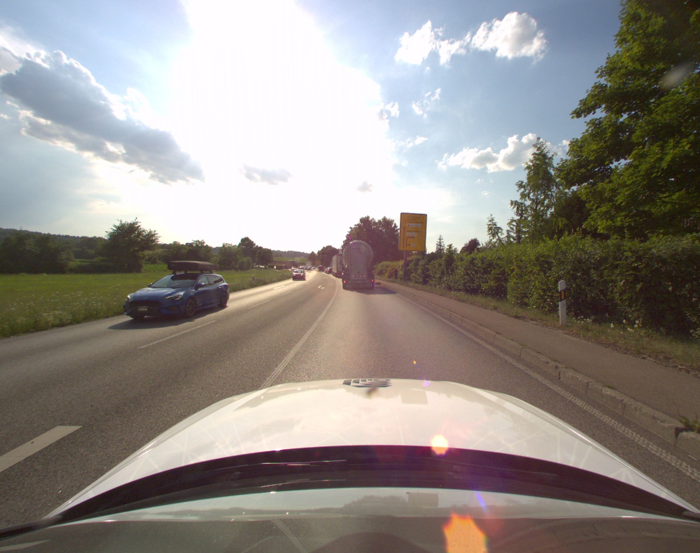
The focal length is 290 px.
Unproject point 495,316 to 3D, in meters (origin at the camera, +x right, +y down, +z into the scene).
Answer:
(4.23, 1.13, 8.34)

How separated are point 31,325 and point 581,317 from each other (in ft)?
47.6

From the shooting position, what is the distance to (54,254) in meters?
41.2

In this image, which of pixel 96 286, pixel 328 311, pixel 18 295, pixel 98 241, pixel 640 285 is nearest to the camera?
pixel 640 285

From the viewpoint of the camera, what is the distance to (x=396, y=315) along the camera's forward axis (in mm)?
9697

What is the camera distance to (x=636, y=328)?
5.72 meters

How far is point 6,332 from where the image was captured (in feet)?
25.1

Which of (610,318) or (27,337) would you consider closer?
(610,318)

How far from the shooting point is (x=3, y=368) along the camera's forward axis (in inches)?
199

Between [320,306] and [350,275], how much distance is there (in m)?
9.93

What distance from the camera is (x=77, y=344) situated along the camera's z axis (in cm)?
644

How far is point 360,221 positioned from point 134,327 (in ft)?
187

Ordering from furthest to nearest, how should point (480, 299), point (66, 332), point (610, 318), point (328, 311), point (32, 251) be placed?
point (32, 251), point (480, 299), point (328, 311), point (66, 332), point (610, 318)

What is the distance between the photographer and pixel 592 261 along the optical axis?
6640 mm

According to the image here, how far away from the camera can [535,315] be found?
7.43 metres

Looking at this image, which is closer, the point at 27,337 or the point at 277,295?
the point at 27,337

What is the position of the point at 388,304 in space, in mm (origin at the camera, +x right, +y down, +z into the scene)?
(1708, 1210, 12730)

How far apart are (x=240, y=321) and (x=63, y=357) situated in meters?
3.89

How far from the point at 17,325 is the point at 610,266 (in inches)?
570

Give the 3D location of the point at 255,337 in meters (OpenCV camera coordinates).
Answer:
(-2.14, 1.38, 6.84)

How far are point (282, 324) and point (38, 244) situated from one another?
1933 inches

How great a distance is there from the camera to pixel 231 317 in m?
9.97

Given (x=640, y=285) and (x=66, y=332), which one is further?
(x=66, y=332)
